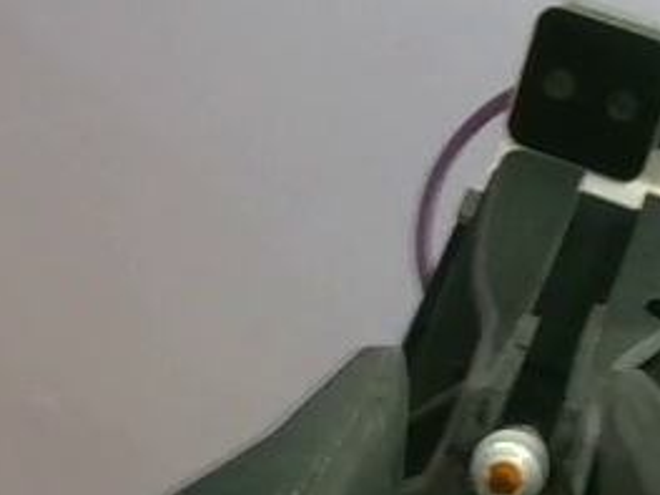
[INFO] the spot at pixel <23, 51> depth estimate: 884 millimeters.
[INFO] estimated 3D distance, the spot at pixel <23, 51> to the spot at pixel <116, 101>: 81 millimeters.
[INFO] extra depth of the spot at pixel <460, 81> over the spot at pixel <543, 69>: 564 millimeters.
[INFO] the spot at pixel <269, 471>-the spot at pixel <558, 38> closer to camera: The spot at pixel <269, 471>.
